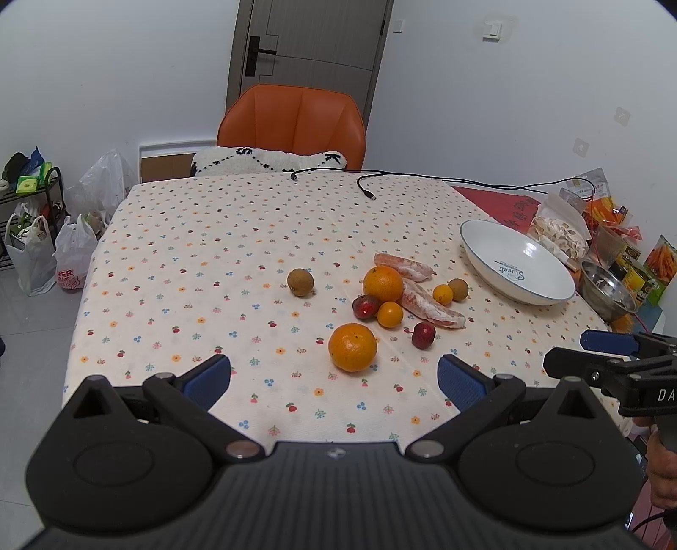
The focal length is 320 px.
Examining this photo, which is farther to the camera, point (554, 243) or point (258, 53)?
point (258, 53)

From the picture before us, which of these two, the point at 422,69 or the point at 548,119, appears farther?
the point at 422,69

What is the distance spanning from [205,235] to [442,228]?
0.383 meters

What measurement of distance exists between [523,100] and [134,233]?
125.6 centimetres

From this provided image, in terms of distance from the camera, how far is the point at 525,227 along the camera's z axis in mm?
650

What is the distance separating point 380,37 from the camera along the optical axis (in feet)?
4.821

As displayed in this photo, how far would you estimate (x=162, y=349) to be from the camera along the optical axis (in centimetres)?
23.4

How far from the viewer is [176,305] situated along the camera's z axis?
276 millimetres

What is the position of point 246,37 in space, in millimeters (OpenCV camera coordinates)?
(-468, -1272, 1219)

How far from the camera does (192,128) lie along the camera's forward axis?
1.436 metres

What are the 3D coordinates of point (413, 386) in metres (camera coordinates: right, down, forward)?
(0.065, 0.088, 0.253)

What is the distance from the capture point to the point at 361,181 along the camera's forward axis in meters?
0.639

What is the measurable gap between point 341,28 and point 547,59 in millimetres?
1170

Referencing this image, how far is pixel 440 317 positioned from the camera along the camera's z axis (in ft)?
1.006

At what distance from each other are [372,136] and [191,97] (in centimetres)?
109.8

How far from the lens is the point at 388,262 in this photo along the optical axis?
1.223 ft
